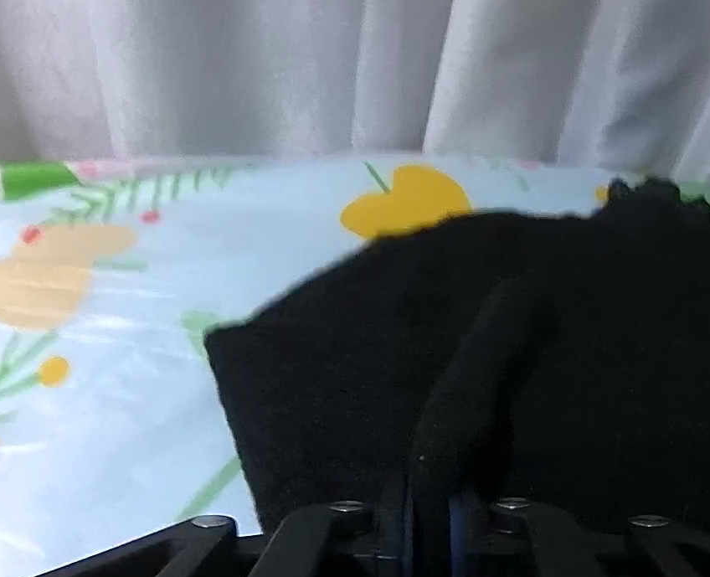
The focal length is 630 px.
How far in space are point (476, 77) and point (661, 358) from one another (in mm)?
171

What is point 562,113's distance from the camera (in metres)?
0.325

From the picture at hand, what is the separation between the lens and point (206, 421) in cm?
21.5

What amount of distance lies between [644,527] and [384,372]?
120 mm

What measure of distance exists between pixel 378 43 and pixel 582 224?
0.139 metres

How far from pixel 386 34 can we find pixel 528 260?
0.143m

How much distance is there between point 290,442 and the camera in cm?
18.1

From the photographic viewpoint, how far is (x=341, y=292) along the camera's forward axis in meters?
0.238

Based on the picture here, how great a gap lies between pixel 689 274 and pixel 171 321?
0.716 ft

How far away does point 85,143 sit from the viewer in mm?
350

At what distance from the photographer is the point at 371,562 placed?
3.57 inches

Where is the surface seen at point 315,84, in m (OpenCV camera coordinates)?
(-0.023, -0.109, 0.327)

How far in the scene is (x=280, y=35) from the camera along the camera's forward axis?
0.307 meters

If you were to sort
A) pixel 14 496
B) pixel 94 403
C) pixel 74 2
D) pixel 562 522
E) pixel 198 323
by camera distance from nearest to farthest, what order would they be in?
1. pixel 562 522
2. pixel 14 496
3. pixel 94 403
4. pixel 198 323
5. pixel 74 2

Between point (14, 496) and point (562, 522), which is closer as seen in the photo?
point (562, 522)

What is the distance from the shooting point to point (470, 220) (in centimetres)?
27.1

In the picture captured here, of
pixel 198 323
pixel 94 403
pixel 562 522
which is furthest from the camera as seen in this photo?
pixel 198 323

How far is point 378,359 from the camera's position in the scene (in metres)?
0.206

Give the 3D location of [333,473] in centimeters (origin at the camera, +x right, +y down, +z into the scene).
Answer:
(-0.6, 5.0, 16.8)

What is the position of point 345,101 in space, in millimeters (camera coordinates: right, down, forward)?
(-7, -102, 335)

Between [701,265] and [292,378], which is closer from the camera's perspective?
[292,378]

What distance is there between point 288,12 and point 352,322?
0.568 ft

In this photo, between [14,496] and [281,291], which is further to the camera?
[281,291]
